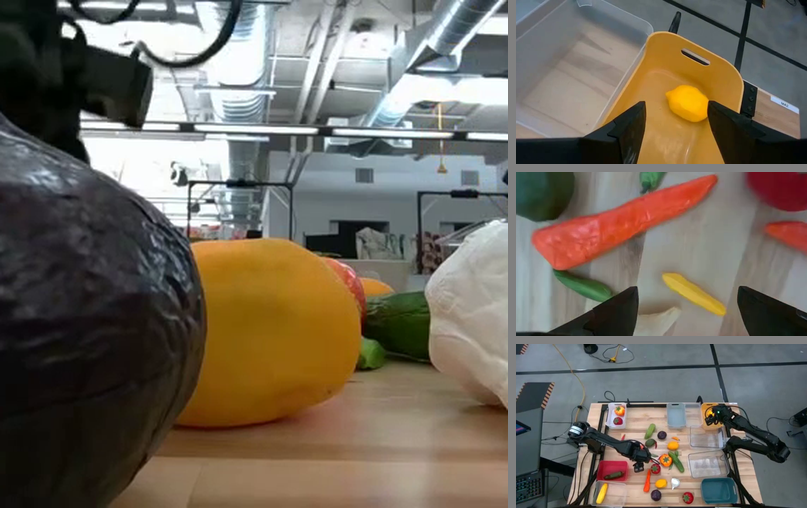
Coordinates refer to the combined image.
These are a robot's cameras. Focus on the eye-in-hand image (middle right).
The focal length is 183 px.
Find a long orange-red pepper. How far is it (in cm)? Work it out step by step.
Pixel: (625, 220)
Edges: (540, 253), (700, 200)
Apparent size = √((700 − 540)² + (253 − 200)²) = 169 px
True size ≈ 12.5 cm
Depth = focal length × true size / apparent size = 183 × 12.5 / 169 = 13.5 cm
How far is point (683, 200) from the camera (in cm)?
13.8
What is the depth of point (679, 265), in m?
0.16
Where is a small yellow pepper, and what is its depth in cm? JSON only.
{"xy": [693, 294], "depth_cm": 15.8}
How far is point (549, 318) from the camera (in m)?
0.17
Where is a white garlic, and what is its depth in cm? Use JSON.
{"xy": [653, 324], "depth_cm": 15.9}
